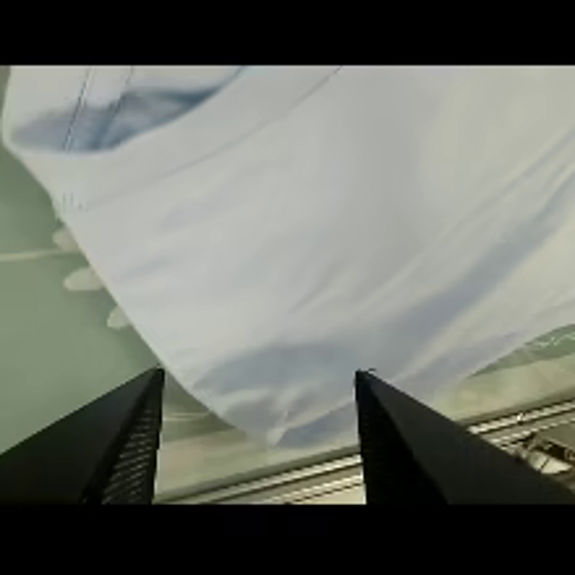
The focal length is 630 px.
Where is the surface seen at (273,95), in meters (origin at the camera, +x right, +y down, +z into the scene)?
(-0.005, -0.065, 0.213)

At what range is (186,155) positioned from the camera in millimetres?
214

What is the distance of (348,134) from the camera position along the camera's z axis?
235 mm

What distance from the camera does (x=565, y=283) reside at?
353 millimetres

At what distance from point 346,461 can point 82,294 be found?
21.0 cm

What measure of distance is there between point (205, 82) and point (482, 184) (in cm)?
13.7

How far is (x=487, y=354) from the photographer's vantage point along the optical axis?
373mm

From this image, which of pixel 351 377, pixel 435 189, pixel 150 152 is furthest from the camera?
pixel 351 377

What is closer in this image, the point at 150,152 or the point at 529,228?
the point at 150,152

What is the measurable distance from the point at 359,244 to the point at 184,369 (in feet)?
0.318

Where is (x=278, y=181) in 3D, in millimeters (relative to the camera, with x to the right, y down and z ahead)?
(-3, -40, 236)

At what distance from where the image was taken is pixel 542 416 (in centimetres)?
44.2

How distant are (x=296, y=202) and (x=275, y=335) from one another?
0.074m

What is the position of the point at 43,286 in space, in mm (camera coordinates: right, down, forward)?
(-89, 0, 226)

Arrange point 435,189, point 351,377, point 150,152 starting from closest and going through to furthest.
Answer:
1. point 150,152
2. point 435,189
3. point 351,377

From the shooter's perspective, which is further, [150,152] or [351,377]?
[351,377]

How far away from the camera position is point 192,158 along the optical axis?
8.48 inches

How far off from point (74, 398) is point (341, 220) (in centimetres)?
13.7

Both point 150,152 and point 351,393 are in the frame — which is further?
point 351,393

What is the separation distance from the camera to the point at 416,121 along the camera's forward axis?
0.798 feet

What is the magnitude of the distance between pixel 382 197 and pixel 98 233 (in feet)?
0.378

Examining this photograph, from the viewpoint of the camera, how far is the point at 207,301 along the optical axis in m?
0.262

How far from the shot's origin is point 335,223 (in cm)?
26.0
